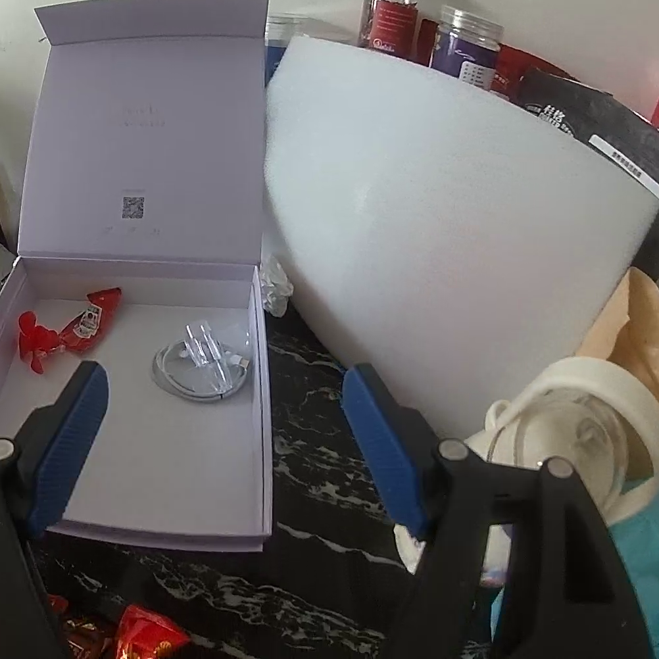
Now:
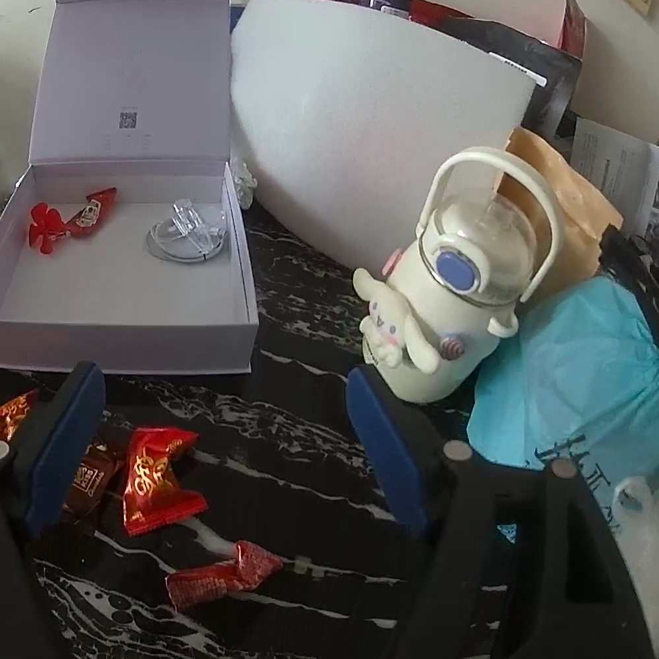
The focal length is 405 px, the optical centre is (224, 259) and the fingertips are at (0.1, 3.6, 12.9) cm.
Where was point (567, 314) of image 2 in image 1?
[631, 545]
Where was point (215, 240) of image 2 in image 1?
[235, 373]
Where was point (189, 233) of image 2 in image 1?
[203, 366]
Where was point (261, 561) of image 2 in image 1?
out of view
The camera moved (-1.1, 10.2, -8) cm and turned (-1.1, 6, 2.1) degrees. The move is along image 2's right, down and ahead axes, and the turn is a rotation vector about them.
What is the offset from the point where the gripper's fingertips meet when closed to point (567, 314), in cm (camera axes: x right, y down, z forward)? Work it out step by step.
Match in image 1: (631, 545)
Lens distortion: too large to triangulate
Estimated depth ≈ 18.6 cm
Right of the camera ≈ 21.8 cm
Down from the camera ≈ 3.5 cm
Offset = (right, down, depth) - fingertips = (21.8, 3.5, 18.6) - (0.1, 3.6, 12.9) = (21.7, -0.1, 5.7) cm
Between the fingers? no
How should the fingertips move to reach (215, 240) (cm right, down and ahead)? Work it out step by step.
Match in image 1: (235, 373)
Lens distortion: small
Without the rotation = (235, 373) rotated by (1.1, -6, -2.1) degrees = (197, 365)
Shift in y = 365 - 240 = 125 px
Pixels from centre = 365 - 259 = 106 px
Depth = (focal length * move down - pixels from centre * move ahead) / shift = (405 * 10.2 - 106 * (-8)) / 125 = (4131 - (-848)) / 125 = 4979 / 125 = 39.8 cm
Right of the camera = (x - centre x) * depth / focal length = (215 - 224) * 39.8 / 405 = -0.9 cm
Down from the camera = (y - centre y) * depth / focal length = (240 - 259) * 39.8 / 405 = -1.9 cm
Offset = (right, down, depth) - fingertips = (-0.9, -1.9, 39.8) - (0.1, 3.6, 12.9) = (-1.0, -5.5, 26.9) cm
Between the fingers? no
